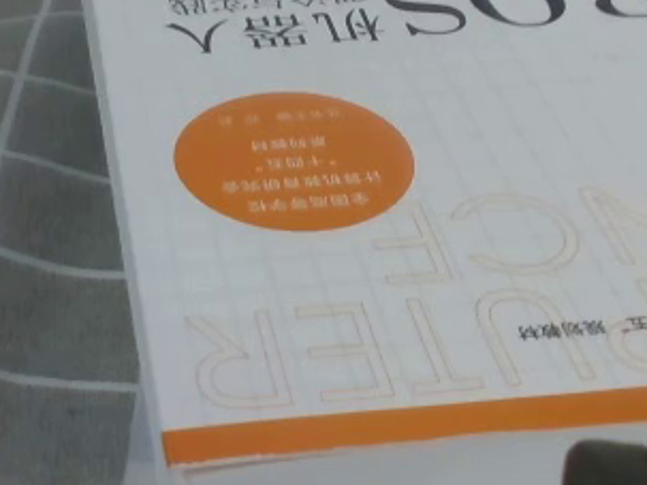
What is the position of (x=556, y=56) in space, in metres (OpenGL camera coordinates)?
(0.055, 0.044, -0.319)

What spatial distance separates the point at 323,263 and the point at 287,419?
0.042 meters

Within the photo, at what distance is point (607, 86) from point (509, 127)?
0.099ft

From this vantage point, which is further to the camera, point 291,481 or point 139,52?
point 139,52

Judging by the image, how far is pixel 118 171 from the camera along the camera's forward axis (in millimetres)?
277

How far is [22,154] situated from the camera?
1.147 ft

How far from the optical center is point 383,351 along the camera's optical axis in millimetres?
238

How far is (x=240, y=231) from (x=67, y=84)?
0.139 metres

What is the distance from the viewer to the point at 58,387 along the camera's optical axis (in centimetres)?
28.9

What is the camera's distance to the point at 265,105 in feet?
0.971

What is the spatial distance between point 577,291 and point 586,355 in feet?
0.056

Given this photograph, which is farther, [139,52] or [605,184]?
[139,52]

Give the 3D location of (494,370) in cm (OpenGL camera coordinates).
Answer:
(3.0, -2.3, -23.6)

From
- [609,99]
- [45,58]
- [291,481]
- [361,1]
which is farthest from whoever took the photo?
[45,58]

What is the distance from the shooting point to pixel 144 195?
0.269m

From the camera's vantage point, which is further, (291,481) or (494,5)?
(494,5)

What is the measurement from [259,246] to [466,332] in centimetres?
4.4

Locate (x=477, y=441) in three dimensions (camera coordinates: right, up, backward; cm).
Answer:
(2.6, -3.4, -22.5)

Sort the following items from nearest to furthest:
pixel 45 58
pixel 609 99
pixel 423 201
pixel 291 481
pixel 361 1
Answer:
pixel 291 481, pixel 423 201, pixel 609 99, pixel 361 1, pixel 45 58

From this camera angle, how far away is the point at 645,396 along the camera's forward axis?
9.26 inches

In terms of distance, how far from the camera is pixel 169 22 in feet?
1.059

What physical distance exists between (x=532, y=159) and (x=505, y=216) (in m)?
0.022

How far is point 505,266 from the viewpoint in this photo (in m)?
0.258
